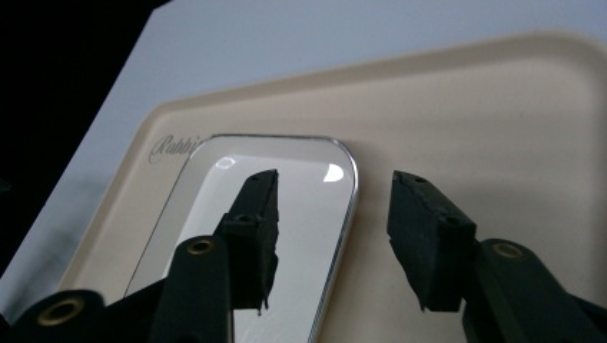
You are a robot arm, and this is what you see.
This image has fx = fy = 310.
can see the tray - yes
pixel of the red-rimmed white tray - can't see any red-rimmed white tray
